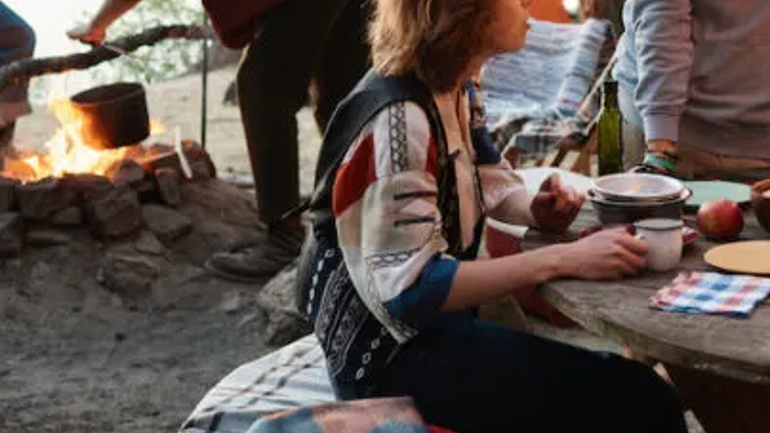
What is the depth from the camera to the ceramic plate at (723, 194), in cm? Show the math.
Opposite edges: (687, 196), (752, 194)
Actual size parallel to the image plane ≈ 13.3 cm
Apparent size = sqrt((752 - 687)^2 + (196 - 194)^2) = 65 px
Focal length ≈ 1540 px
Distance = focal length * actual size / apparent size = 1540 * 13.3 / 65 = 315.1 cm
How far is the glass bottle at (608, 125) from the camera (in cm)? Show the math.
Opposite edges: (610, 77), (610, 173)
Actual size parallel to the image plane ≈ 22.2 cm
Apparent size = 173 - 77 = 96 px
Distance = focal length * actual size / apparent size = 1540 * 22.2 / 96 = 356.1 cm
